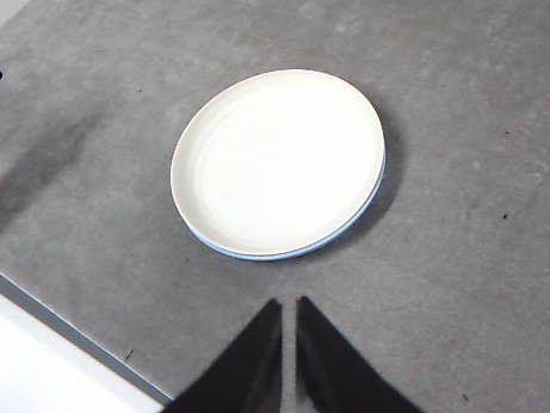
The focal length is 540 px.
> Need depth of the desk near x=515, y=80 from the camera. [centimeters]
50.1
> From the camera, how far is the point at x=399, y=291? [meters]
0.423
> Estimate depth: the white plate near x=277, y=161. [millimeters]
517
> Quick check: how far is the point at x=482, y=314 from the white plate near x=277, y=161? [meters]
0.228
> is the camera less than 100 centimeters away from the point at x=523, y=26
Yep
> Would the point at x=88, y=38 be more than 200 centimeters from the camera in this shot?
Nope
